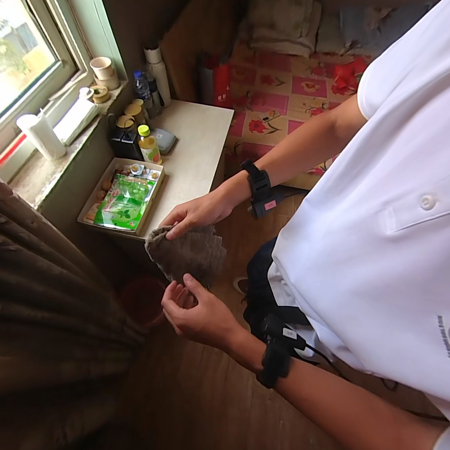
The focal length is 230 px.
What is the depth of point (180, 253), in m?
0.39
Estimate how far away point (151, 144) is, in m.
0.87
